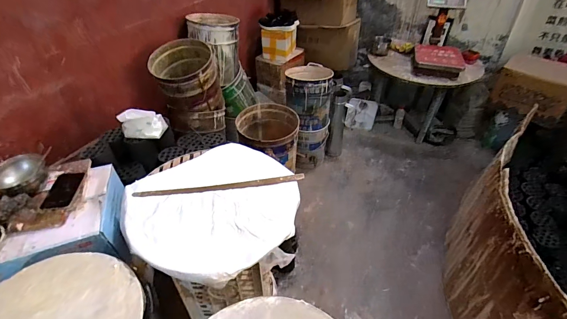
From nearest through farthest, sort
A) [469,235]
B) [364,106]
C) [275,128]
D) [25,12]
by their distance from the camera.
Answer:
[25,12] → [469,235] → [275,128] → [364,106]

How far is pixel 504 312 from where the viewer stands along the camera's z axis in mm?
1045

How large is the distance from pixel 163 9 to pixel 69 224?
102.6 cm

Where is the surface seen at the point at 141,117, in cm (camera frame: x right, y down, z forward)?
(-50.3, -14.8, 109.2)

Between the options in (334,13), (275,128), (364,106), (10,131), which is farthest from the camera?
(364,106)

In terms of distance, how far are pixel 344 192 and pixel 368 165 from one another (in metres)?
0.298

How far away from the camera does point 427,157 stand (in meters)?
2.027

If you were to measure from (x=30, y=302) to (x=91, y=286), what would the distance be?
10.7 centimetres

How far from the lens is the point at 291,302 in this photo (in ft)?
2.121

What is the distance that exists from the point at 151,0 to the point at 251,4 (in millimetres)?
614

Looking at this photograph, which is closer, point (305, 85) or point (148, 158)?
point (148, 158)

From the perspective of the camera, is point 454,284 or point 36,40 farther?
point 454,284

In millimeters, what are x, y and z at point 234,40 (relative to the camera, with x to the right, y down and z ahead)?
(-246, -593, 1548)

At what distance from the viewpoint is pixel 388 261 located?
154.7 centimetres

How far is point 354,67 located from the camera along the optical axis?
2.403 metres

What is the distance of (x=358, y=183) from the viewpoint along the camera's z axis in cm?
192.0

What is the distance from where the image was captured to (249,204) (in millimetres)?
868

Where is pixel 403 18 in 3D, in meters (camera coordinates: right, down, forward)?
(0.792, -0.930, 2.045)

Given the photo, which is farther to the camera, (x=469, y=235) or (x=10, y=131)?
(x=469, y=235)

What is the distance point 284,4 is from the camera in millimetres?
2122

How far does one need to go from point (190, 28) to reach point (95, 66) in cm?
47.5

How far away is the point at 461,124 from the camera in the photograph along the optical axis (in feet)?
6.731

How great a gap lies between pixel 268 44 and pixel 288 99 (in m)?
0.500
